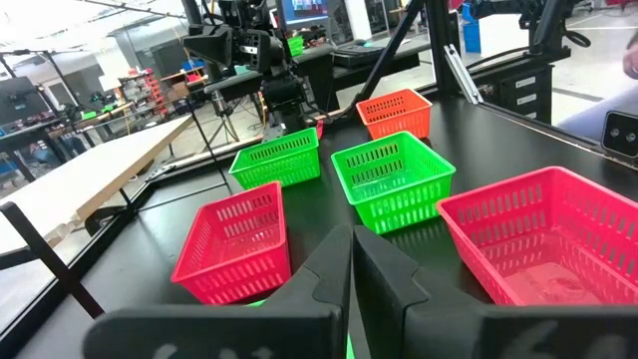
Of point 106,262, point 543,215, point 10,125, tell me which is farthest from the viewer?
point 10,125

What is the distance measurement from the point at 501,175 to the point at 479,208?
0.16 metres

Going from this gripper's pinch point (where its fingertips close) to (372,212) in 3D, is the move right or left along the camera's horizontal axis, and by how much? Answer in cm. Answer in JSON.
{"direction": "right", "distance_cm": 5.4}

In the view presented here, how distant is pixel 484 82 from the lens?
73.8 cm

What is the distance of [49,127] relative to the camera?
3.27 meters

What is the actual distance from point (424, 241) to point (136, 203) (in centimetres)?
72.3

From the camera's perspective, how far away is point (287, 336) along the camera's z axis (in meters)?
0.04

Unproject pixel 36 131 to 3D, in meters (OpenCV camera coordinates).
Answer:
(-2.836, -0.513, 3.172)

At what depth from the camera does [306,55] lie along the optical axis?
3.540ft

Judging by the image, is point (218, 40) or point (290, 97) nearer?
point (218, 40)

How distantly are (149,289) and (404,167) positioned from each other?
1.489 feet

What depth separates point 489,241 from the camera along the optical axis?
350mm

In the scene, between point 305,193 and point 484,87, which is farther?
point 484,87

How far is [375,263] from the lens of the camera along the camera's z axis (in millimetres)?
76

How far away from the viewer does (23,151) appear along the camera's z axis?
3191 mm

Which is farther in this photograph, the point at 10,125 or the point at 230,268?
the point at 10,125

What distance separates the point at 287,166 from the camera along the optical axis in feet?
2.05

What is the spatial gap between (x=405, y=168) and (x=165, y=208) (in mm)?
527

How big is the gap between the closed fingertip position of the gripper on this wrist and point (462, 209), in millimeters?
267

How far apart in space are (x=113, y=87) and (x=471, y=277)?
419.4cm

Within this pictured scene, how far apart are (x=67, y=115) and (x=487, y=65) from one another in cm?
404.5

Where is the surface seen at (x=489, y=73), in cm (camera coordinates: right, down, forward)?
(38.3, -24.9, 72.9)

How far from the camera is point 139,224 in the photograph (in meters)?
0.69

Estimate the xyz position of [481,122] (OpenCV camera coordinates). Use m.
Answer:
(0.309, -0.117, 0.620)

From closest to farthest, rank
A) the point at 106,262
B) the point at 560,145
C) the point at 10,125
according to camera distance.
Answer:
the point at 560,145, the point at 106,262, the point at 10,125

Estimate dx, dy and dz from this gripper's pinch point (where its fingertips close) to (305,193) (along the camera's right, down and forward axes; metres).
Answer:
(-0.039, 0.001, 0.475)

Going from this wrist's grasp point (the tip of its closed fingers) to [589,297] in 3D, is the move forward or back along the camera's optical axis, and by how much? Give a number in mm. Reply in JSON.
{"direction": "forward", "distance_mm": 160}
